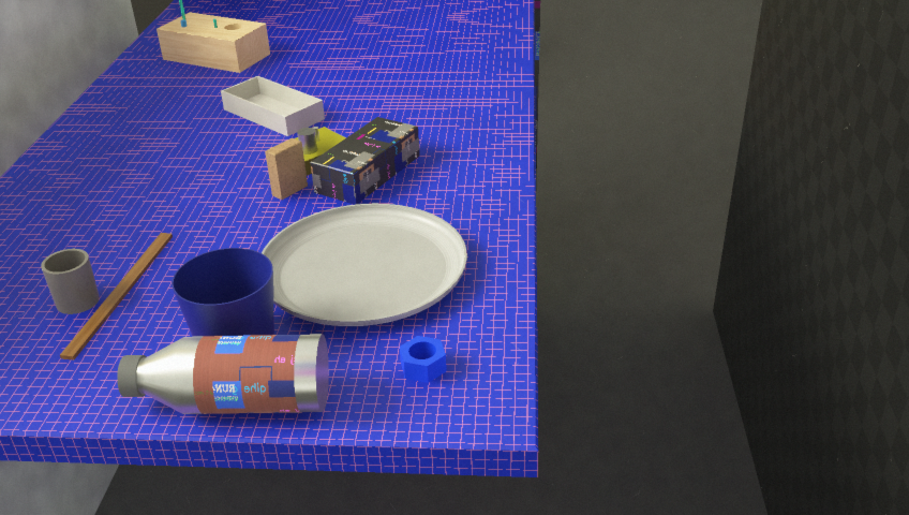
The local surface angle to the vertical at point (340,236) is 90°.
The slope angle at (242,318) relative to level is 83°.
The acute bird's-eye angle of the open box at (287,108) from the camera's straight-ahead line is 48°.
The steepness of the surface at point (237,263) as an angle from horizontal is 83°.
